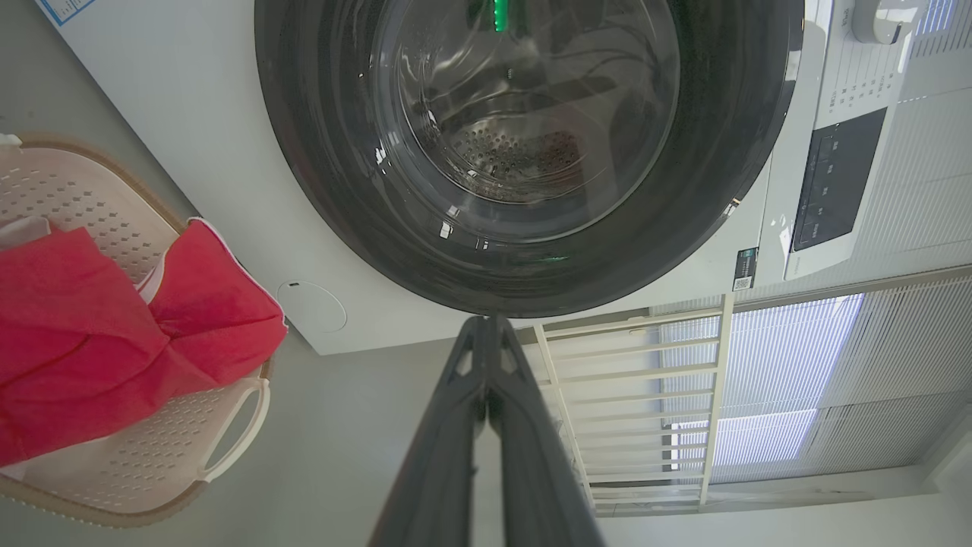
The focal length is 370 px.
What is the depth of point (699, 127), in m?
0.33
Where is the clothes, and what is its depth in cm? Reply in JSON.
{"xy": [92, 319], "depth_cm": 24.2}
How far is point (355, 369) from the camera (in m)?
0.73
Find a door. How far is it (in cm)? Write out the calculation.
Pixel: (342, 198)
Endpoints: (286, 159), (766, 159)
Size in the image = 766 - 286 = 480 px
Actual size ≈ 45.3 cm
Distance from the camera = focal length * actual size / size in the image = 370 * 45.3 / 480 = 34.9 cm
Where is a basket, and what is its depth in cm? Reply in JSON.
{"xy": [152, 432], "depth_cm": 32.3}
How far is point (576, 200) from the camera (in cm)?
40.9
